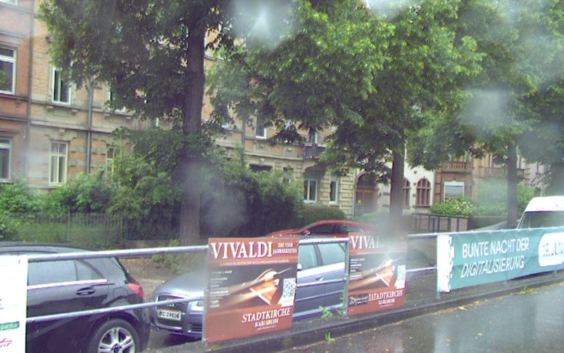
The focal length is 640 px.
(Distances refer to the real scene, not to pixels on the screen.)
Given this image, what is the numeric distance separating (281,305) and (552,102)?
24.3m

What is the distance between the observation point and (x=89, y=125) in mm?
28483

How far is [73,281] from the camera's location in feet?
20.6

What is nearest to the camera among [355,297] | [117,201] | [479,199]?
[355,297]

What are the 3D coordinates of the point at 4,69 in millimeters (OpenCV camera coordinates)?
(-11881, -4426, 26262)

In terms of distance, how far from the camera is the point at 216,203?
24901 mm

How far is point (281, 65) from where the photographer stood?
1235 centimetres

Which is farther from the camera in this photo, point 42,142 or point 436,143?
point 436,143

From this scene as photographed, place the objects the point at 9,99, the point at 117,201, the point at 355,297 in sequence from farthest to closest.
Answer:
the point at 9,99 → the point at 117,201 → the point at 355,297

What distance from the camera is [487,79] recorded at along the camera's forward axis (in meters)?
22.3

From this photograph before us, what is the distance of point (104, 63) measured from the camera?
53.2 feet

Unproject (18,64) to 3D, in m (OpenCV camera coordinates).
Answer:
(-11.14, -4.60, 25.95)

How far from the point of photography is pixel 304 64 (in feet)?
40.4

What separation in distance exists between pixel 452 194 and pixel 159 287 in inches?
1929

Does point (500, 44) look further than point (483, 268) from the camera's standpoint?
Yes

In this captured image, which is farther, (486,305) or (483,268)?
(483,268)

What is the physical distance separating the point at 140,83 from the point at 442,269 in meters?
10.4

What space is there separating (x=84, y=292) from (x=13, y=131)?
2170 centimetres

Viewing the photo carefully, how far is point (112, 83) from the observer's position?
1841 centimetres

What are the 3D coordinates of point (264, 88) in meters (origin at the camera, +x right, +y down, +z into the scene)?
(-0.76, -3.37, 25.75)

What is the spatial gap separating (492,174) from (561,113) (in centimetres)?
3257

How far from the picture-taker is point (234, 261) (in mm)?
5452

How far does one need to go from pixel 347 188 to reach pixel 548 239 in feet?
111
